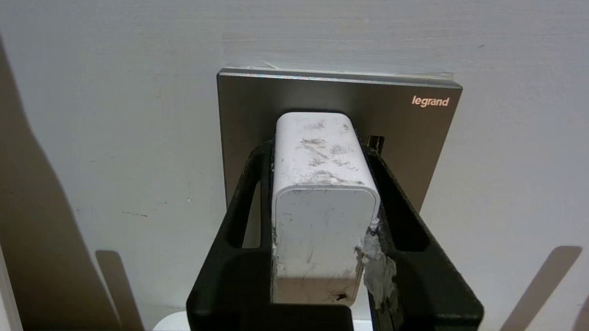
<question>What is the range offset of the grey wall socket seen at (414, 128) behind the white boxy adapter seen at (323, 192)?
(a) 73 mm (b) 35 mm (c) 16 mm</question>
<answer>(b)</answer>
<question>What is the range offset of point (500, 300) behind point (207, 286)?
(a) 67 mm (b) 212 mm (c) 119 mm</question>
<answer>(c)</answer>
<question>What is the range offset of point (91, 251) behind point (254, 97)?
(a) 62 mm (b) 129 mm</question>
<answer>(a)</answer>
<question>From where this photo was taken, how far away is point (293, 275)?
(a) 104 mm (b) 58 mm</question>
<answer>(a)</answer>
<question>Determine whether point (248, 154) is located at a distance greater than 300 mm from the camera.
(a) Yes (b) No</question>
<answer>(b)</answer>
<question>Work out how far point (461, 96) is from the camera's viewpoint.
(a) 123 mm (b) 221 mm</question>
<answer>(a)</answer>
